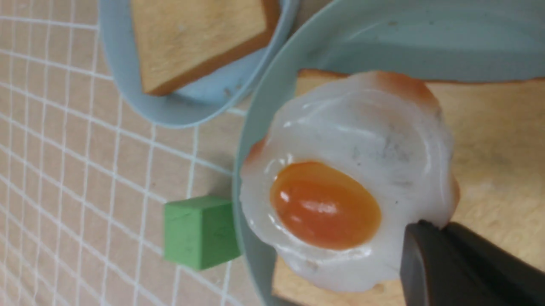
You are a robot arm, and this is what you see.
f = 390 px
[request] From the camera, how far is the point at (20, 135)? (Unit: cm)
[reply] 46.0 cm.
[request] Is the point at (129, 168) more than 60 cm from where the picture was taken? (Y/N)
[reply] N.
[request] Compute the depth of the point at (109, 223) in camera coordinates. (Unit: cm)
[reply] 34.3 cm.
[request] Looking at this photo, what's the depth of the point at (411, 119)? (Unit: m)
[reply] 0.099 m.
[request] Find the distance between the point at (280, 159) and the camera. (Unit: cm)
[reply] 11.7 cm.
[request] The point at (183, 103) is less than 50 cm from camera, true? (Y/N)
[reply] Y.
